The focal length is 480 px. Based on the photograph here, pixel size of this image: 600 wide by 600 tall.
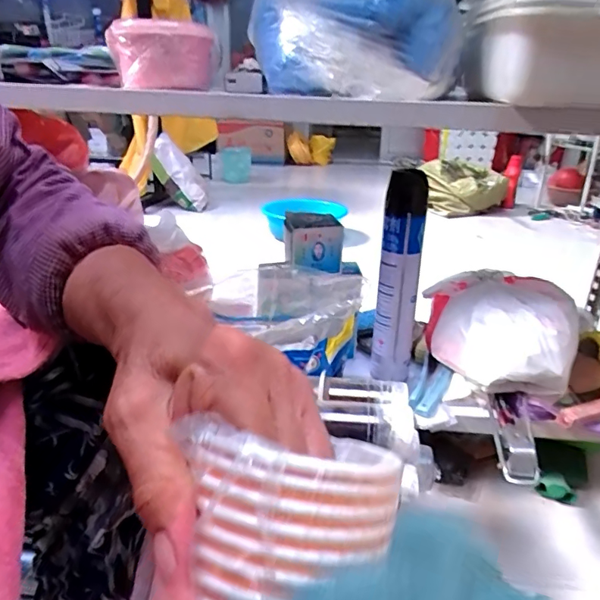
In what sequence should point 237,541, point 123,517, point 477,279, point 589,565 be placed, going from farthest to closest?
point 477,279
point 589,565
point 123,517
point 237,541

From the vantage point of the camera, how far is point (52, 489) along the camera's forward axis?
0.319 meters

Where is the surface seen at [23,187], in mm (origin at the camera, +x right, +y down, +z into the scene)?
(-175, -71, 308)

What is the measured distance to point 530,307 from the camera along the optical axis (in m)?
0.741

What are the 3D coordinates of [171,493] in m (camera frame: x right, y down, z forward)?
(-0.044, 0.067, 0.168)

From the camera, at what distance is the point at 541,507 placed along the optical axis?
772 millimetres

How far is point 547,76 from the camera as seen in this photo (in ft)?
1.926

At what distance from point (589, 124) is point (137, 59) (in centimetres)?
59.1

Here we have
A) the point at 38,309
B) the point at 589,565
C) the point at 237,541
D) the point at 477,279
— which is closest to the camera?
the point at 237,541

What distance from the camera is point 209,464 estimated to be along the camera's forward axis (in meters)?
0.171

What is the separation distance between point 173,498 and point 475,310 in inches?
26.63

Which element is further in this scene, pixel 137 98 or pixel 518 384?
pixel 518 384

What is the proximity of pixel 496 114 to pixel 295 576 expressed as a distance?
0.574m

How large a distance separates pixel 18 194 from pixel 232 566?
0.260m

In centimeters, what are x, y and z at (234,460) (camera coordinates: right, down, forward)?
(-2.2, 5.5, 16.6)

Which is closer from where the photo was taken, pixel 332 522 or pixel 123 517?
pixel 332 522

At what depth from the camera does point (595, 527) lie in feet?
2.435

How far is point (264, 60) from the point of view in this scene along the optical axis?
2.169 ft

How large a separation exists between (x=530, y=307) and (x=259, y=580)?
696 millimetres

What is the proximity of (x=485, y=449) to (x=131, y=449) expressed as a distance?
792mm

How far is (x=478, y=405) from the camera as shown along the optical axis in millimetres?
754

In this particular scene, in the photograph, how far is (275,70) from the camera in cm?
63.2

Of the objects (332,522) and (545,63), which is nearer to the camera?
(332,522)
